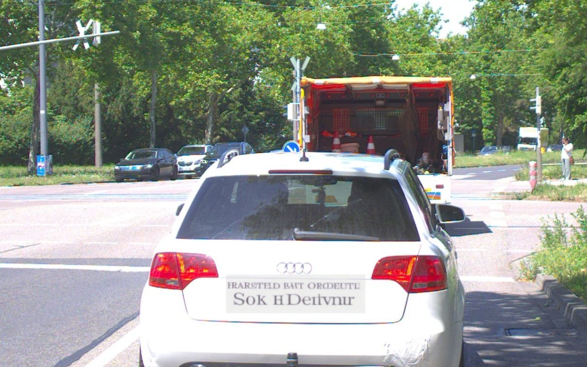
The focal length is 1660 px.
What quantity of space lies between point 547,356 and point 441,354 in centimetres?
389

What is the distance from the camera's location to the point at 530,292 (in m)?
16.4

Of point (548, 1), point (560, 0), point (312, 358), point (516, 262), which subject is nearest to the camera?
point (312, 358)

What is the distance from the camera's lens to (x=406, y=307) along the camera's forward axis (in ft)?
26.3

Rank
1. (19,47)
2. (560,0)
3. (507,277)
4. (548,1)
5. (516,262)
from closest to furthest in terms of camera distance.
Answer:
(507,277) → (516,262) → (560,0) → (19,47) → (548,1)

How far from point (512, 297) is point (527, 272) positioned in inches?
125

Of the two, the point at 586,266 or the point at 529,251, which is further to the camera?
the point at 529,251

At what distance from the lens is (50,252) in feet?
72.2

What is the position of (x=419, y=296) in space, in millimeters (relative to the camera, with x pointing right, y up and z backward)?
(611, -544, -8028)

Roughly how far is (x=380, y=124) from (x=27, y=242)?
6174 millimetres

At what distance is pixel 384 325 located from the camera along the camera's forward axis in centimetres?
805

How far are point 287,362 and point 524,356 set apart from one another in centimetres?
414

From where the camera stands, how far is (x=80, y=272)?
18880mm

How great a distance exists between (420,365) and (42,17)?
72.2 metres

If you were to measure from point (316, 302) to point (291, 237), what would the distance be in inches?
13.2

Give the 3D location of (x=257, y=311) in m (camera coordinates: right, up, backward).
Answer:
(-0.18, -0.62, -8.13)

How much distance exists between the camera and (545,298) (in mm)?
15869

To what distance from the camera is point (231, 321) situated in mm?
8071

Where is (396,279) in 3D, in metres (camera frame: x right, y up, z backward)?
(0.50, -0.46, -8.06)

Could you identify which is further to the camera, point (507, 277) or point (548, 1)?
point (548, 1)

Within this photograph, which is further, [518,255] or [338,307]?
[518,255]

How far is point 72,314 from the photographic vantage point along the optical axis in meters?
14.3

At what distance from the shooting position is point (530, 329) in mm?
13337
